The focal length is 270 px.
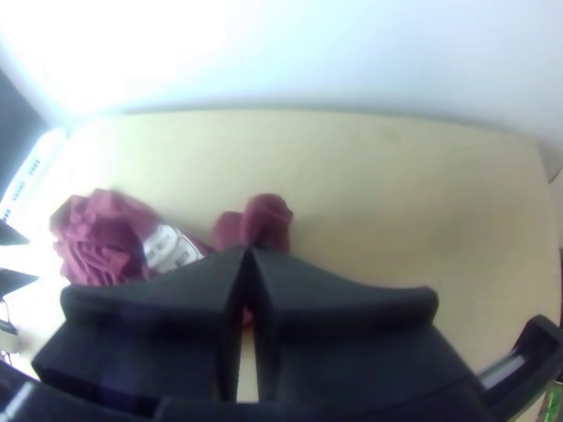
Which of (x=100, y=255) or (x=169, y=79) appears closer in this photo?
(x=100, y=255)

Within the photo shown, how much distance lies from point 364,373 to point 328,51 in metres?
0.538

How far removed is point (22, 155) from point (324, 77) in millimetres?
1775

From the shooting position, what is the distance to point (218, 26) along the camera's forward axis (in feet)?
1.457

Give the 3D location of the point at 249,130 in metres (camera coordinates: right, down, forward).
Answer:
(-0.056, -0.145, 0.464)

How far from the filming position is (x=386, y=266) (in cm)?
30.4

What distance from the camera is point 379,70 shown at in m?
0.456

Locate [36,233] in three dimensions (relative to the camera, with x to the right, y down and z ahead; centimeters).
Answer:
(-61.7, 8.2, 47.2)

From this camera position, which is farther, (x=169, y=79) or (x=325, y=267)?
(x=169, y=79)

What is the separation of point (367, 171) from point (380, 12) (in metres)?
0.282

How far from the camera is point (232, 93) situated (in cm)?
62.2

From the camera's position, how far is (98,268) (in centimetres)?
34.1

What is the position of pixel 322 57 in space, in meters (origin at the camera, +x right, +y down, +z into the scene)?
(0.089, -0.300, 0.466)

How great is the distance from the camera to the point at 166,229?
1.171 ft

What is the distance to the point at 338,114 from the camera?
1.441ft

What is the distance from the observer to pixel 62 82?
0.732 meters

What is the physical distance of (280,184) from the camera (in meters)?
0.394

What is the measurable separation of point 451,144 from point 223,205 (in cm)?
37.6

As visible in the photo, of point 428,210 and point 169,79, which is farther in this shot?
point 169,79

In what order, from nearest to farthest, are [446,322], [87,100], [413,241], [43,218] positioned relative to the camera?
[446,322]
[413,241]
[43,218]
[87,100]

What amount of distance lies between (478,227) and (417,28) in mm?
341

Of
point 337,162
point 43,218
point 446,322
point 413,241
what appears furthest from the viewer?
point 43,218

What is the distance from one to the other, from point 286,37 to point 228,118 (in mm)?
200
